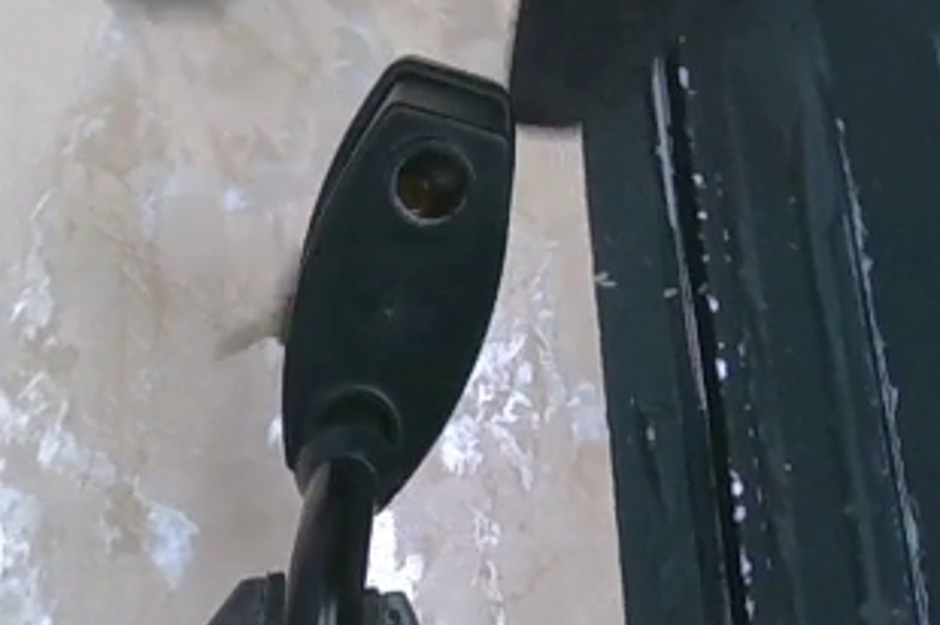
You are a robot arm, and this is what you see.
### Could you estimate how far the black stub at 401,271 is from the camera (cm)? Reply in plain English.
It's about 15.2cm away.

### How much jaw opening does the black stub at 401,271 require (cm)? Reply in plain English.
Somewhere near 2.5cm.

### Okay, and how long is the black stub at 401,271 (cm)? Reply in plain English.
It's 5.1cm long.

